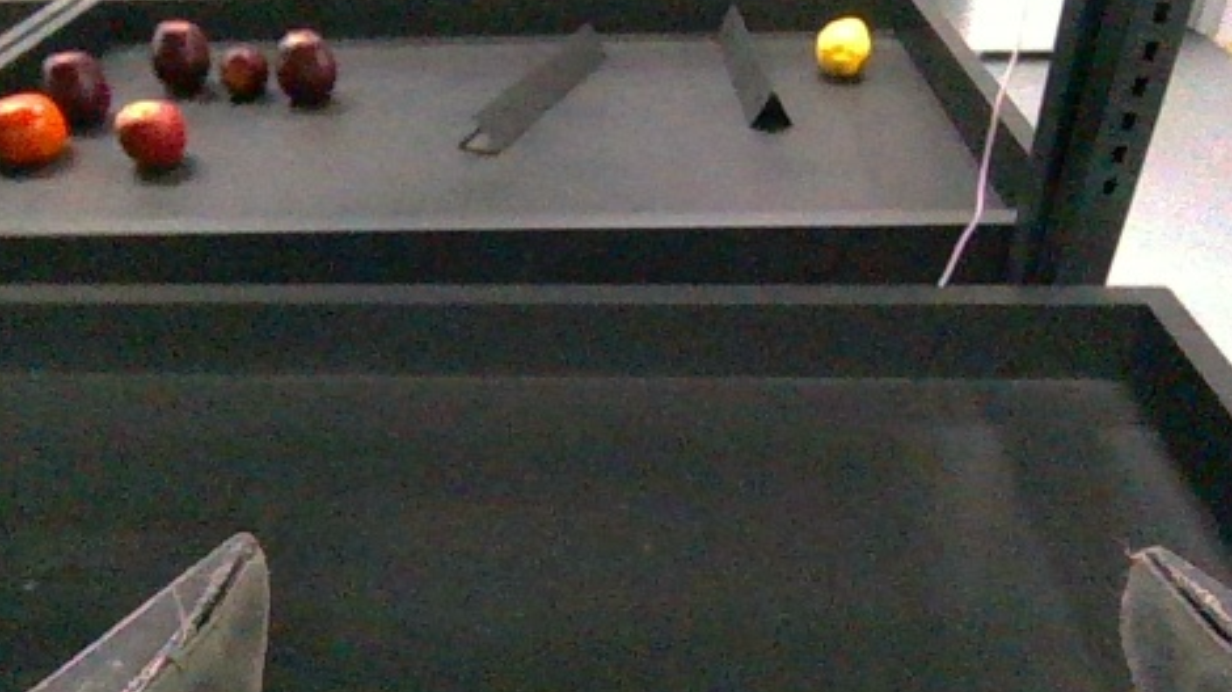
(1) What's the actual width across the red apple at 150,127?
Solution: 0.063 metres.
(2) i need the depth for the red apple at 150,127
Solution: 1.053 metres.
